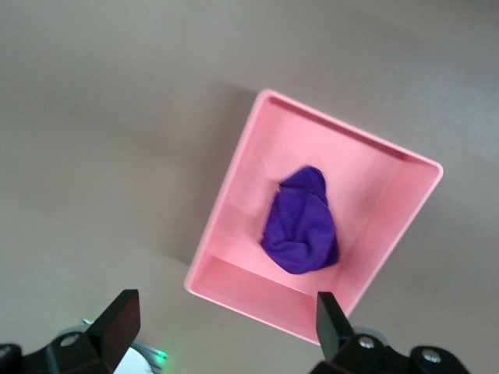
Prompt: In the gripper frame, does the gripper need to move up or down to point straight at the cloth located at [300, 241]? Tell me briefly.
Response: Move the gripper down.

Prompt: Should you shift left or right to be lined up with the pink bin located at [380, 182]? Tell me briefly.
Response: Going by the photo, right.

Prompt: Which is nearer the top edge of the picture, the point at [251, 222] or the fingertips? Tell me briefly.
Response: The point at [251, 222] is closer to the top edge than the fingertips.

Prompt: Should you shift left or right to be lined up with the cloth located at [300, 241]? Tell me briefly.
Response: Going by the photo, right.

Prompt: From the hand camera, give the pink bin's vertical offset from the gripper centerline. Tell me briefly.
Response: Estimate: 3.2 cm up.

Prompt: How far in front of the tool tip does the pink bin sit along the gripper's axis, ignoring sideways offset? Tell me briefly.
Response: About 31.6 cm along the axis.

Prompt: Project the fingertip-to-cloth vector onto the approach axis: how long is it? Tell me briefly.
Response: About 29.8 cm, forward only.

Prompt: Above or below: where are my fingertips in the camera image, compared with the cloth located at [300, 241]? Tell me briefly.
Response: The fingertips appear below the cloth located at [300, 241] in the camera image.

